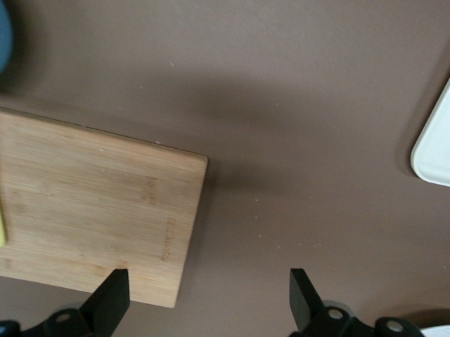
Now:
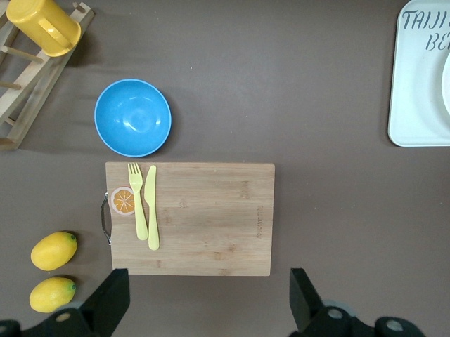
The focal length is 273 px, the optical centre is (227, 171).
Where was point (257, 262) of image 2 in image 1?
[158, 289]
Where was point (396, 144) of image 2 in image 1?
[416, 173]
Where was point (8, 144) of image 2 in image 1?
out of view
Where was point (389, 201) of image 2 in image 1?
[372, 249]
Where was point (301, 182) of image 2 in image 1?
[248, 196]
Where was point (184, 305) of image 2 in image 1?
hidden
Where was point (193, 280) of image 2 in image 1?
[64, 289]
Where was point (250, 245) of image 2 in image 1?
[150, 267]
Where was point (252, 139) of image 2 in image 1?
[178, 108]
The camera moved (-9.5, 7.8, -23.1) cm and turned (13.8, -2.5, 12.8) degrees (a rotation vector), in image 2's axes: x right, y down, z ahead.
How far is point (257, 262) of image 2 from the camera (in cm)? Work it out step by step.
Match in image 1: (158, 289)
Lens distortion: small
Without the rotation = (158, 289) rotated by (-13.8, 2.5, -12.8) degrees = (201, 390)
Parallax in y = 390 − 262 = 128 px
Pixels from centre = 390 − 171 = 219 px
Depth = (focal length × move down − pixels from centre × move ahead) / parallax = (273 × 7.8 − 219 × (-23.1)) / 128 = (2129.4 − (-5058.9)) / 128 = 7188.3 / 128 = 56.2 cm
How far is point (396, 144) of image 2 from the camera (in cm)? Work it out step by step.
Match in image 1: (416, 173)
Lens distortion: small
Without the rotation = (416, 173) rotated by (-13.8, 2.5, -12.8) degrees = (440, 195)
Parallax in y = 195 − 144 = 51 px
Pixels from centre = 195 − 171 = 24 px
Depth = (focal length × move down − pixels from centre × move ahead) / parallax = (273 × 7.8 − 24 × (-23.1)) / 51 = (2129.4 − (-554.4)) / 51 = 2683.8 / 51 = 52.6 cm
